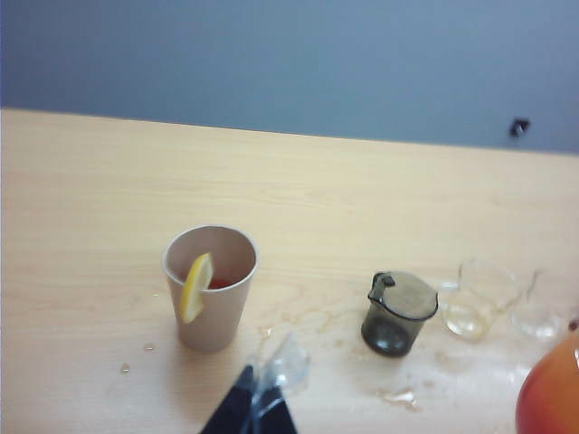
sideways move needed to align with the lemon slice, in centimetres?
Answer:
6 cm left
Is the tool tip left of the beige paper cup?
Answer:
nope
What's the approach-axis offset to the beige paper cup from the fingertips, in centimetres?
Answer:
17 cm
